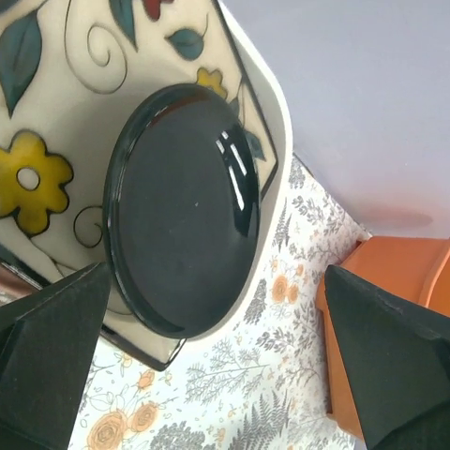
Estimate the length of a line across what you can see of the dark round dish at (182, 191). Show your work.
Actual span ≈ 14.1 cm
Edge pixels: (176, 337), (186, 85)
Apparent span = √((186 - 176)² + (337 - 85)²) = 252 px
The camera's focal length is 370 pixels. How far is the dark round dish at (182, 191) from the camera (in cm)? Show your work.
Depth = focal length × actual span / apparent span = 370 × 14.1 / 252 = 20.7 cm
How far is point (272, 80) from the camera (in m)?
0.316
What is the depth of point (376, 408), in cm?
10.2
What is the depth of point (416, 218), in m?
0.653
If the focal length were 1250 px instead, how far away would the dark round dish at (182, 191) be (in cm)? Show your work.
Depth = focal length × actual span / apparent span = 1250 × 14.1 / 252 = 69.9 cm
